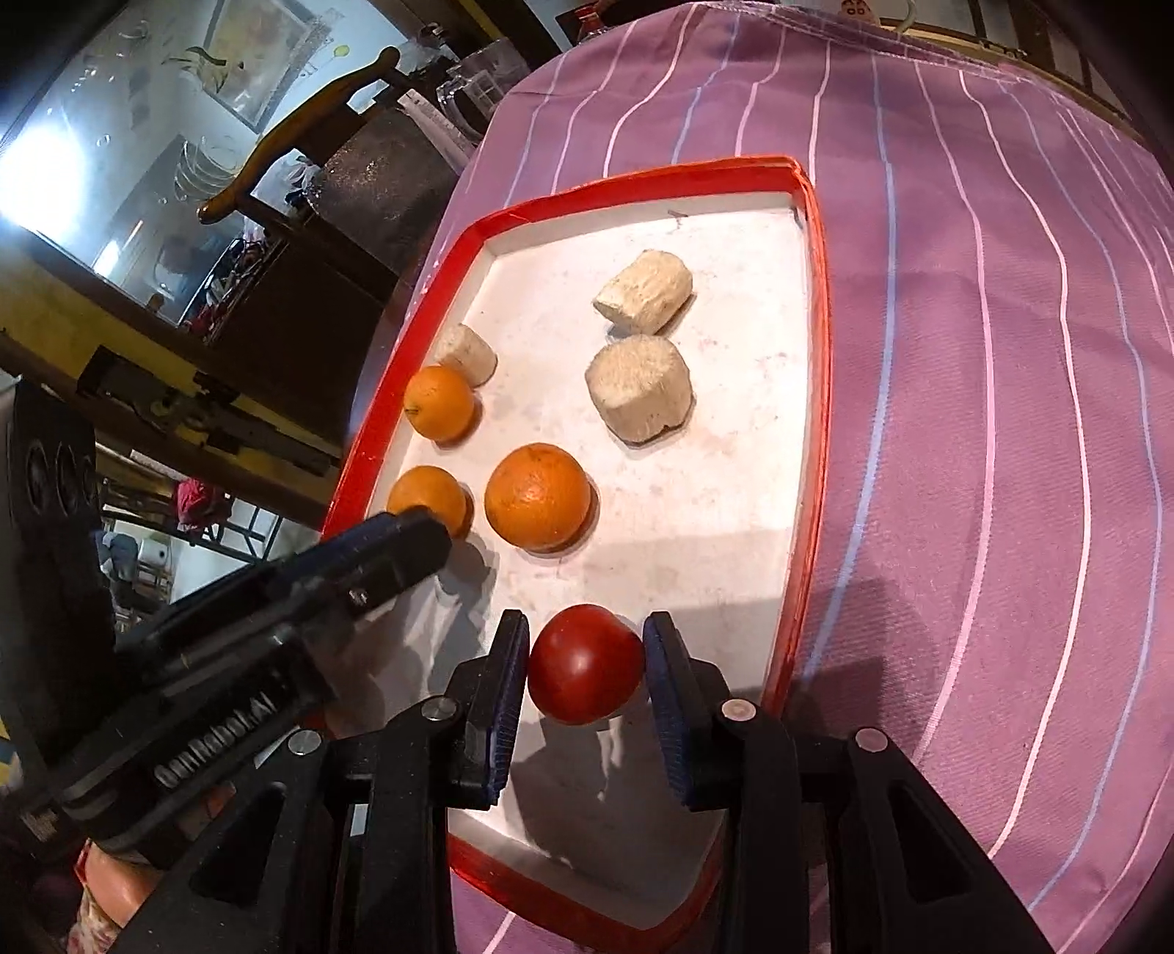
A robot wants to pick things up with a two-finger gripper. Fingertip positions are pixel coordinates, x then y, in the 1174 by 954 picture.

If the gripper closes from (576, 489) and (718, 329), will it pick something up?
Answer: No

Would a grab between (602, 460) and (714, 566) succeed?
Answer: No

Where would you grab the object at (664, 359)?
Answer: [[586, 442], [714, 359]]

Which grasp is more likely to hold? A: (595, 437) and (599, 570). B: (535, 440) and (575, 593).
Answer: B

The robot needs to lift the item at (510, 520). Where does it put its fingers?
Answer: [[535, 605], [568, 422]]

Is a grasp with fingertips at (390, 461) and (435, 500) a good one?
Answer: No

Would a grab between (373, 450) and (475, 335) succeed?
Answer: No

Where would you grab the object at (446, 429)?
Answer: [[406, 457], [522, 329]]

